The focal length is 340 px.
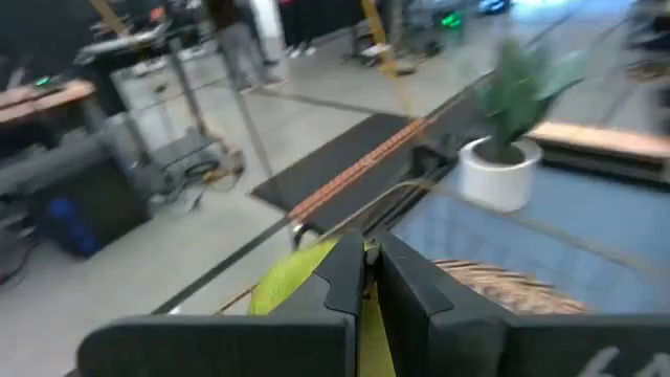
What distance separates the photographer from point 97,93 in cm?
250.1

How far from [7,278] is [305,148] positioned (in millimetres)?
2075

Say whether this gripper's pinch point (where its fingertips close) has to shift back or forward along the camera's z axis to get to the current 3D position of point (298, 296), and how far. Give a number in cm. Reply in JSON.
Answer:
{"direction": "back", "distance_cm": 4.4}

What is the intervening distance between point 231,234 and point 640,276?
6.496 ft

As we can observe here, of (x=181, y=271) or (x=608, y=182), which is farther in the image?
(x=181, y=271)

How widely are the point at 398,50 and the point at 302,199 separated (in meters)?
3.291

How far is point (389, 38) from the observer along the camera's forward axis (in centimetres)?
453.4

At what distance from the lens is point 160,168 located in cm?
285.4

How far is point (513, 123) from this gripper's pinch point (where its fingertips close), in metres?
0.386

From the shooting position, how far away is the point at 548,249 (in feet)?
1.326

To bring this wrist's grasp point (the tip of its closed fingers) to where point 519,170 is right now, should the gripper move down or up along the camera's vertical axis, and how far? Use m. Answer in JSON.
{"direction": "up", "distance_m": 0.048}

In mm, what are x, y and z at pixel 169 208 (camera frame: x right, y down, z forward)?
(-1218, 124, 2433)

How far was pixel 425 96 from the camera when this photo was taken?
331.8 cm

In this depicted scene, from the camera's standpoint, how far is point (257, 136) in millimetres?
3255

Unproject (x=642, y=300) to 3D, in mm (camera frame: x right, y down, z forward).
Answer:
(302, 107, 332)

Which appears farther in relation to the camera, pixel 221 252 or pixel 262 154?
pixel 262 154

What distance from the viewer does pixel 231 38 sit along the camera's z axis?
404.0 cm

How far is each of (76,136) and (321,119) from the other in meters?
1.952

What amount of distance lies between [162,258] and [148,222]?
47.2 centimetres

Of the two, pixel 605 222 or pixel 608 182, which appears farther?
pixel 608 182

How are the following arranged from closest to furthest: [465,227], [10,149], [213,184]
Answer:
[465,227], [10,149], [213,184]

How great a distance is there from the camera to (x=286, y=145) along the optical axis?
2.971m

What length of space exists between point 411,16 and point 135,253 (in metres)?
4.157

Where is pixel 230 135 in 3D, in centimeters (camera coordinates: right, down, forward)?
(-108.1, -56.7, 341.8)

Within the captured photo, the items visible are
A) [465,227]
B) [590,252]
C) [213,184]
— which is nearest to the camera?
[590,252]

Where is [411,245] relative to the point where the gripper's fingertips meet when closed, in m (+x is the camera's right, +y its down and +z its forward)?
(0.088, 0.052, 0.340)

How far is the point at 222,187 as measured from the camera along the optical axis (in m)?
2.581
